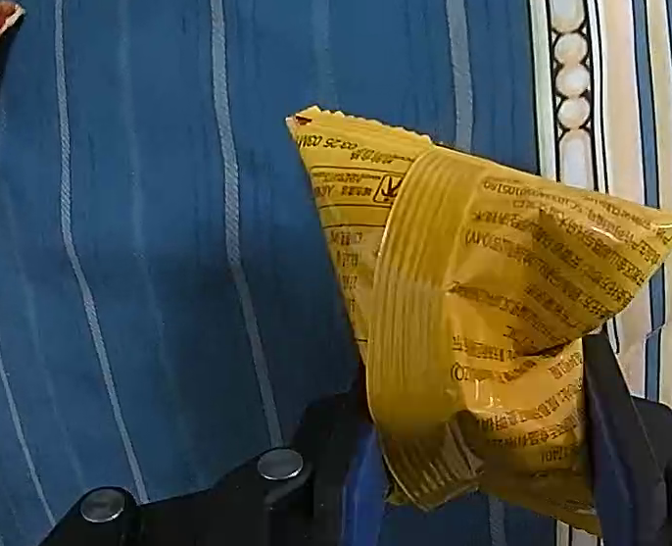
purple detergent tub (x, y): no purple detergent tub in this image
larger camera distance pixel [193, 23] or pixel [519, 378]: pixel [193, 23]
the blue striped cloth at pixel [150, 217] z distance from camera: 17.2 centimeters
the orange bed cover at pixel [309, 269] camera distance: not in the image
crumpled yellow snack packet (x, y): [483, 295]
